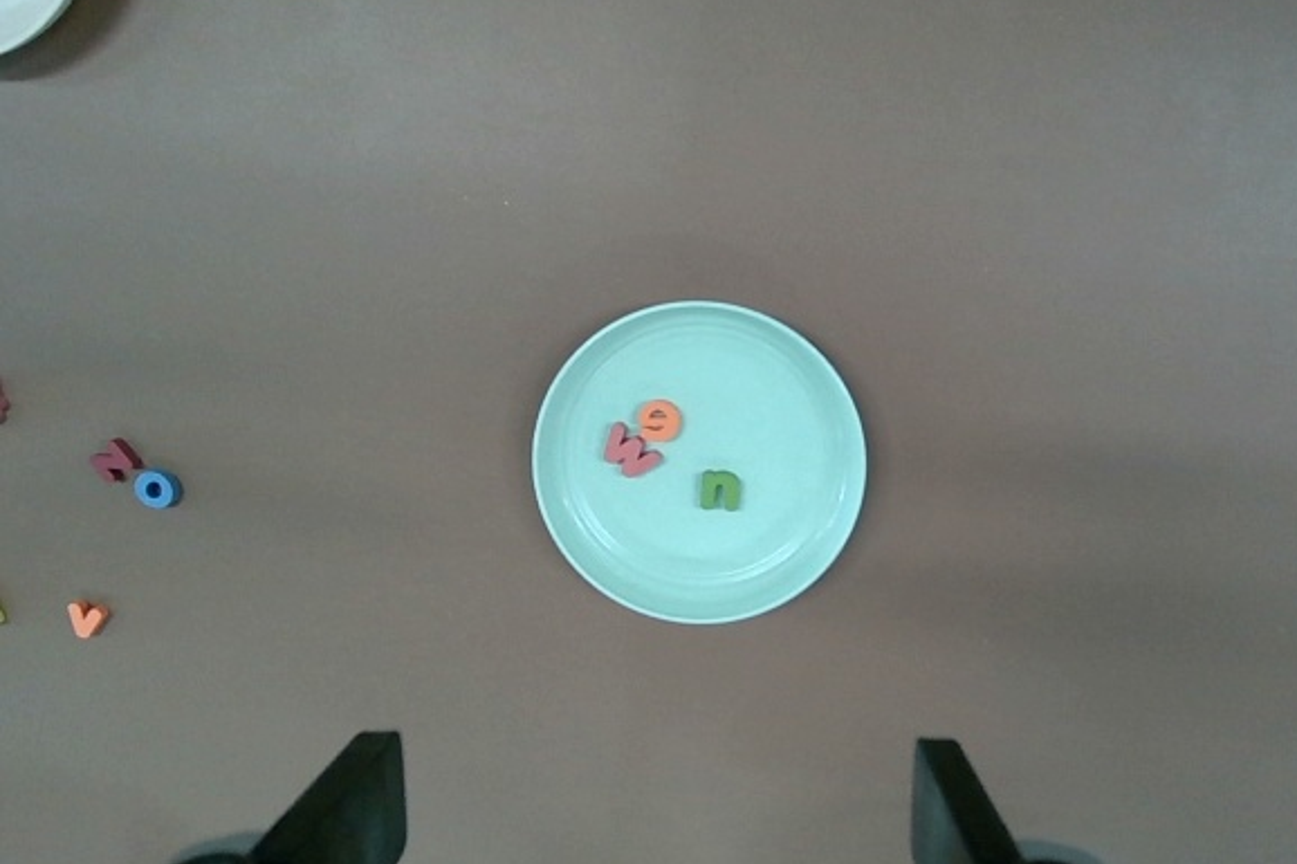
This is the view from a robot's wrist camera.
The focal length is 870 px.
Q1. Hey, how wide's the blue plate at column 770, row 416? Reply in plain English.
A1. The blue plate at column 770, row 416 is roughly 19.9 cm across.

